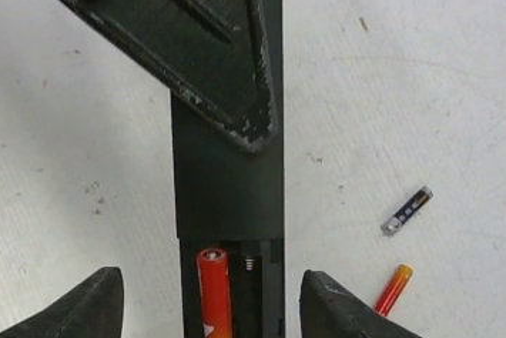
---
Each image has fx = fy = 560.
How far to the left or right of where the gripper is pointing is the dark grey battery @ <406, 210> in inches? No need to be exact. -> 5 to the right
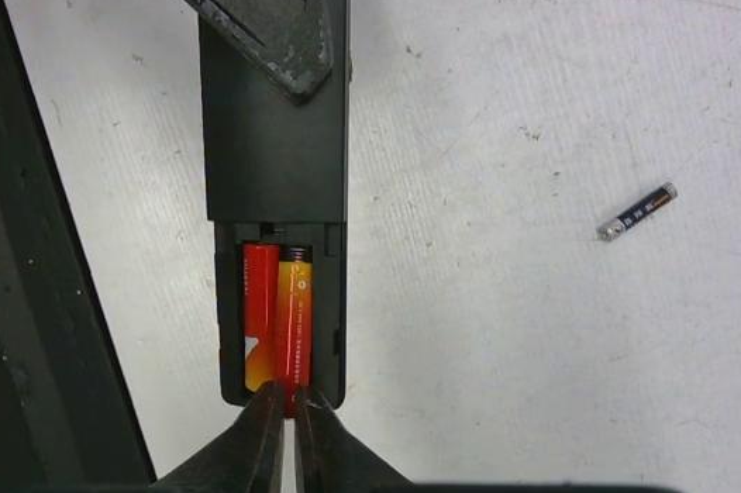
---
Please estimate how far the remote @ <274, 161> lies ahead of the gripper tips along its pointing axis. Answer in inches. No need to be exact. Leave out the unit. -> 2
